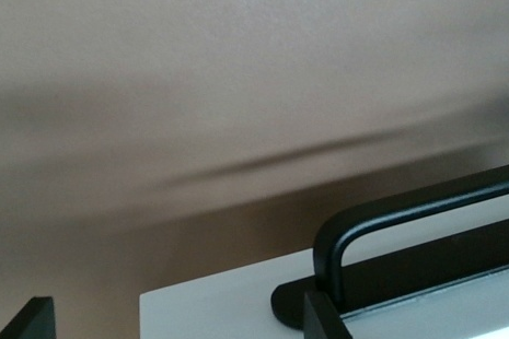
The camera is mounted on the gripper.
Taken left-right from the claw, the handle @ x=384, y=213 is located 7 centimeters right.
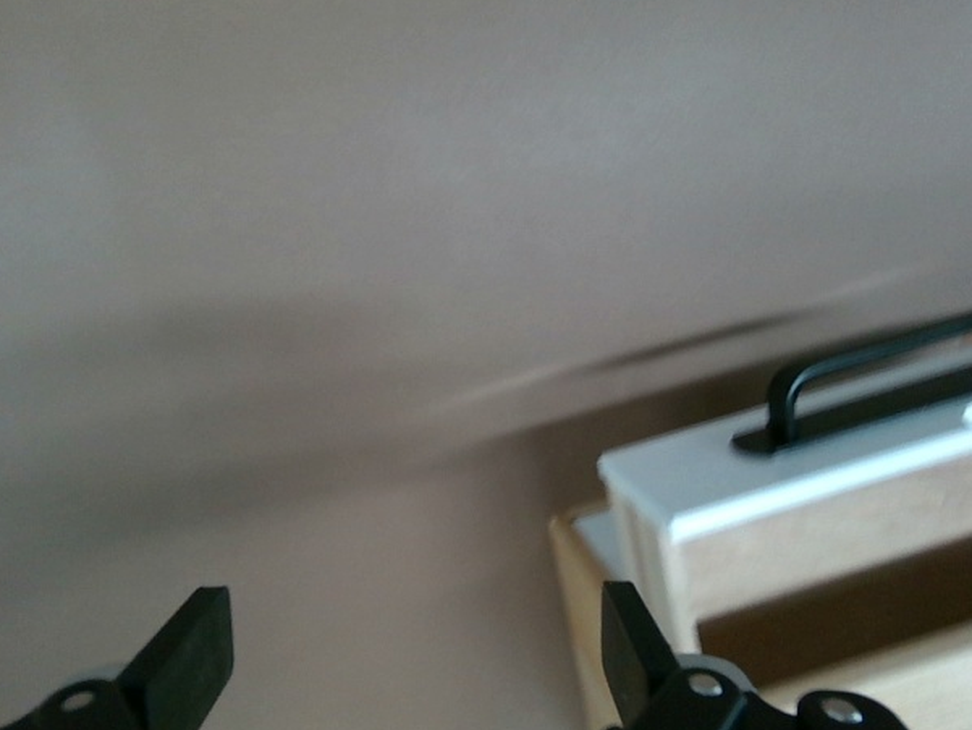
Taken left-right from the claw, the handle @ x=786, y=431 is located 16 centimeters right.
